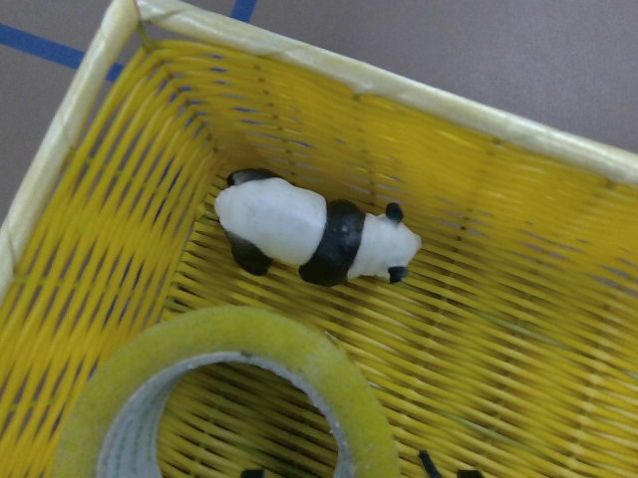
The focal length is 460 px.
Could you estimate how far point column 351, row 249 is from the camera? Round it. 0.17 meters
Where along the depth axis is point column 263, row 383, counting from the camera? Round it. 0.20 meters
I'd like to know the distance between point column 22, row 281 and point column 170, row 283. Round it. 0.06 meters
